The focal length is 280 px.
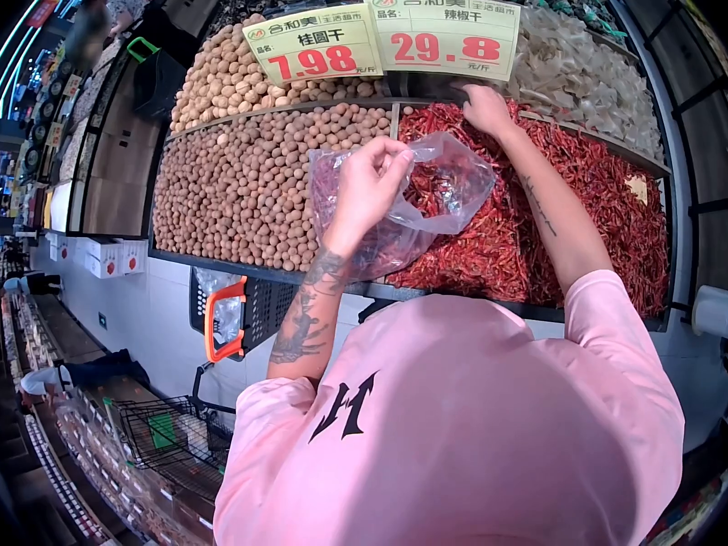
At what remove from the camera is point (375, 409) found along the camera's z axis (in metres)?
0.218

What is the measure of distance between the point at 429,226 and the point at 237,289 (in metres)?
0.779

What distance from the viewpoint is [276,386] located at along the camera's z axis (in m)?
0.325

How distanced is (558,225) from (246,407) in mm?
469

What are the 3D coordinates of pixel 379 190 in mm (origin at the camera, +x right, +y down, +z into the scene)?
(18, -91, 298)

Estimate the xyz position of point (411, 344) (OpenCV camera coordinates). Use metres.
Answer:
(0.055, 0.083, 0.310)

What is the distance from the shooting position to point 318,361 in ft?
1.198

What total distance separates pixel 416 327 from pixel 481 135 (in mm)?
379

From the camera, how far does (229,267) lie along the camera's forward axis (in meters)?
0.642

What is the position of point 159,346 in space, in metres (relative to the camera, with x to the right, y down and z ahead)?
(-1.814, 0.665, 1.927)

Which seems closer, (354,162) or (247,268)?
(354,162)

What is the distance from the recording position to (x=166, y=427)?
105.3 cm

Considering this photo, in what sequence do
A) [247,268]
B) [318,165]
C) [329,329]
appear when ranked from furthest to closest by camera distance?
[247,268] → [318,165] → [329,329]

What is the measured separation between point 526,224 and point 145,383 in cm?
338.3

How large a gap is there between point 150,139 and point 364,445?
97.07 inches

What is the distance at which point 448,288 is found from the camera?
53.5 centimetres

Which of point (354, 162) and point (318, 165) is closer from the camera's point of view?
point (354, 162)

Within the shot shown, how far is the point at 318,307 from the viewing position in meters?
0.340

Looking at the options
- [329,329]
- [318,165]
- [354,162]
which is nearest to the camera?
[354,162]

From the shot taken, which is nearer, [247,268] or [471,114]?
[471,114]

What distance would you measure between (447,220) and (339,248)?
168 millimetres

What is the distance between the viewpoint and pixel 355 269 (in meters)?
0.505

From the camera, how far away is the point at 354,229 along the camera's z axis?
0.310 metres
